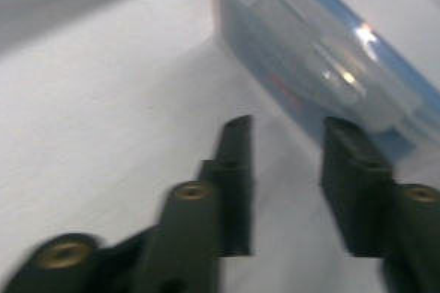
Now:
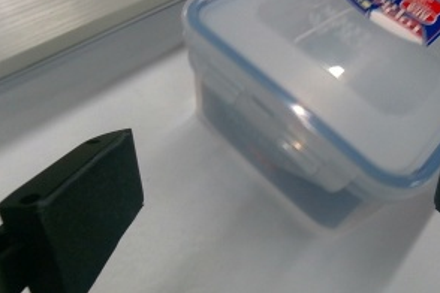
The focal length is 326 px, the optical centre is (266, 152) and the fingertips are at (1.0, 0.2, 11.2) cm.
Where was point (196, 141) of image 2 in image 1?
[211, 68]
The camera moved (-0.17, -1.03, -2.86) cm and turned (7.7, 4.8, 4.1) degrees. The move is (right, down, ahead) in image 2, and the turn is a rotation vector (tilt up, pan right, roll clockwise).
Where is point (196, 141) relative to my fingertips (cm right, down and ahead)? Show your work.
In image 1: (211, 68)
Lens distortion: small
Corrected for the turn = (211, 68) rotated by (-7.7, -4.8, -4.1) degrees = (180, 117)
Parallax in y = 117 - 141 = -24 px
Pixels from centre = 117 - 152 = -35 px
Depth = (focal length * move down - pixels from centre * move ahead) / parallax = (326 * (-1.03) - (-35) * (-2.86)) / (-24) = (-335.78 - 100.1) / (-24) = -435.88 / (-24) = 18.2 cm
Right of the camera = (x - centre x) * depth / focal length = (196 - 266) * 18.2 / 326 = -3.9 cm
Down from the camera = (y - centre y) * depth / focal length = (141 - 152) * 18.2 / 326 = -0.6 cm
From the fingertips = (right, down, depth) - fingertips = (-3.9, -0.6, 18.2) - (1.0, 0.2, 11.2) = (-4.9, -0.8, 7.0) cm
Between the fingers? no
